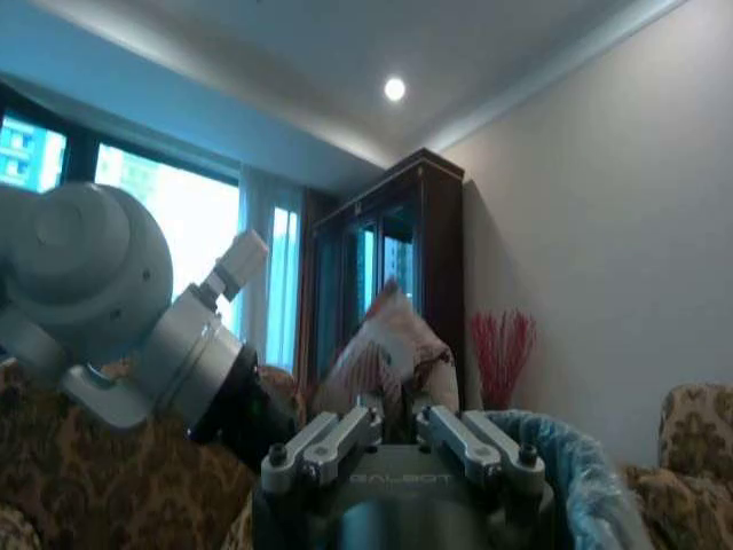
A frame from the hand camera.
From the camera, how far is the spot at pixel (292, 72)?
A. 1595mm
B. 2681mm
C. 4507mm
B. 2681mm
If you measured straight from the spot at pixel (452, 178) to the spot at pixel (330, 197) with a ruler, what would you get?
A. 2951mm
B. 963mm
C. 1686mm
C. 1686mm
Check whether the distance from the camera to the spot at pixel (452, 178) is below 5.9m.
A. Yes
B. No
A. Yes
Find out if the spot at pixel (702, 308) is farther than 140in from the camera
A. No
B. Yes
A. No
